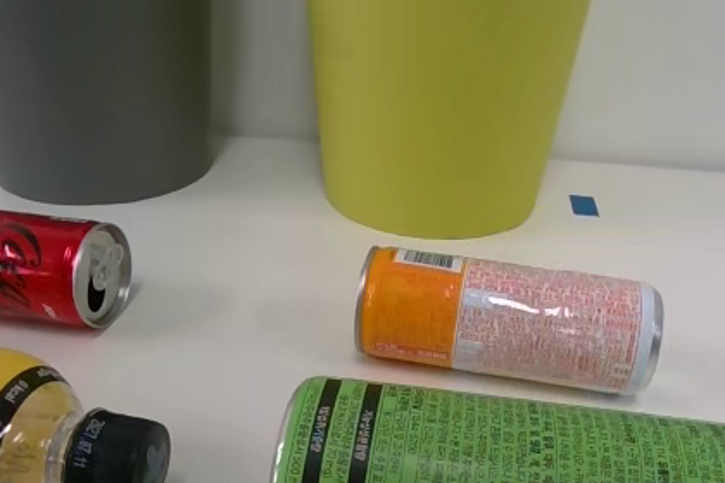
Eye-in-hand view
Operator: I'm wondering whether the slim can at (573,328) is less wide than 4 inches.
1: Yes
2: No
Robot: 1
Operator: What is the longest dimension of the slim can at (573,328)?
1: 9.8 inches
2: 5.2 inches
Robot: 2
